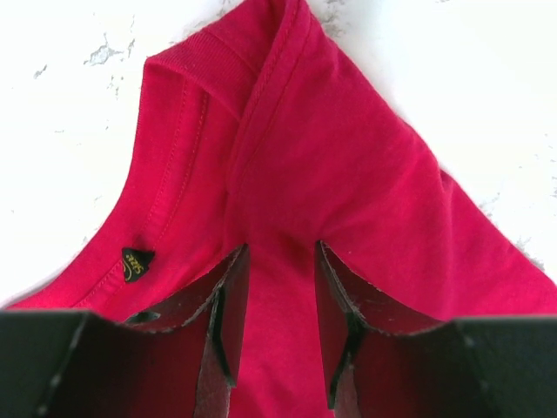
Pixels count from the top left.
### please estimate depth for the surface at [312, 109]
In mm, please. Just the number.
131

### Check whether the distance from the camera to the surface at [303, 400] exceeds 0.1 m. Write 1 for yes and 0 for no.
1

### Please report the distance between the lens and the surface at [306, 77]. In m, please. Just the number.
0.126

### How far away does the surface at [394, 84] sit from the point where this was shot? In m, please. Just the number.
0.142

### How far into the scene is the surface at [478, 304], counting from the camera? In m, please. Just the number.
0.182

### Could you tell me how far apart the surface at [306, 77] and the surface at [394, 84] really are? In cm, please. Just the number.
4.1

